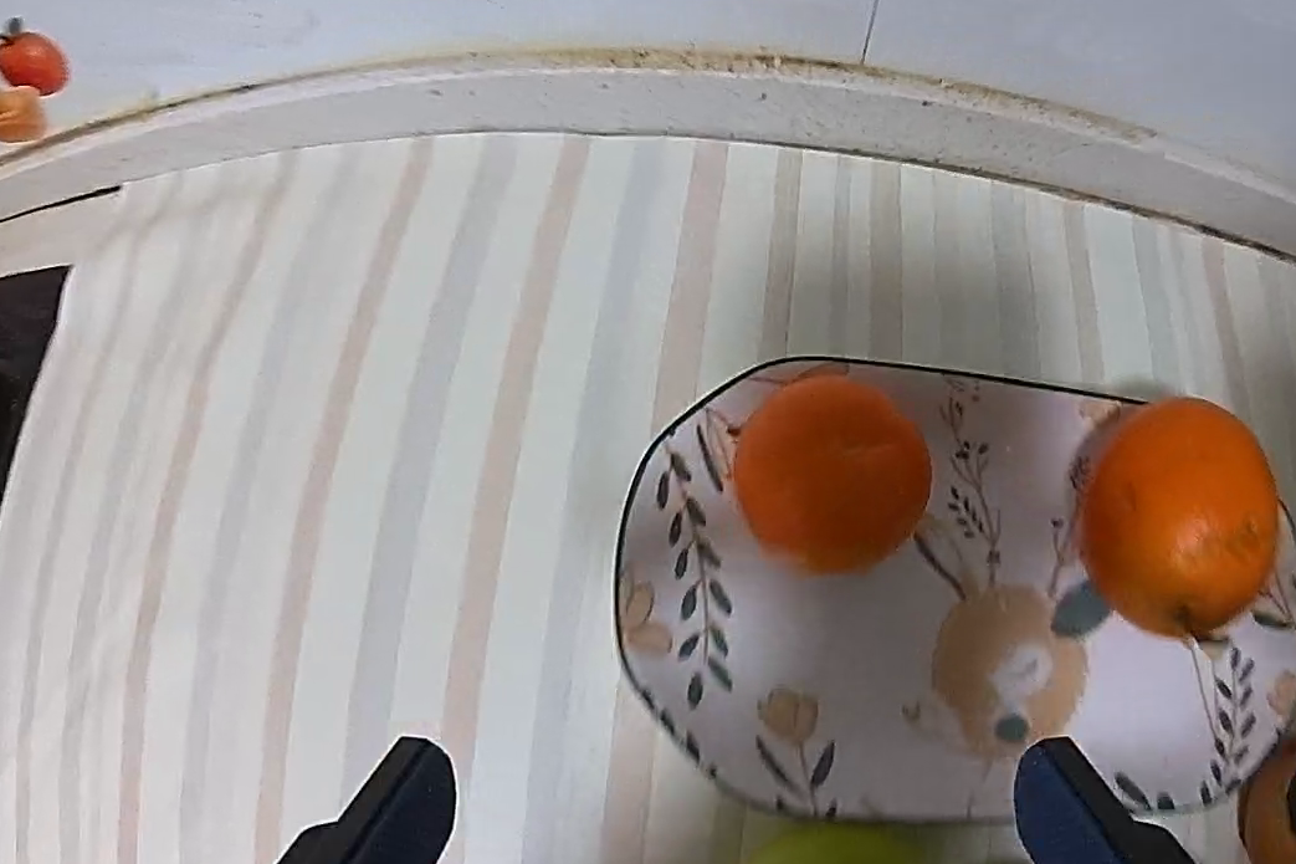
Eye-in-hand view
In this photo, the way the larger orange @ (1179,515) must go, left or right, to reach the floral plate @ (850,680) is left.
Compared with the small orange @ (833,471), the larger orange @ (1179,515) sits to the right in the photo.
The way the small orange @ (833,471) must go, vertically in the frame, to land at the floral plate @ (850,680) is down.
The answer for where the larger orange @ (1179,515) is vertically in the image relative to the floral plate @ (850,680) is up.
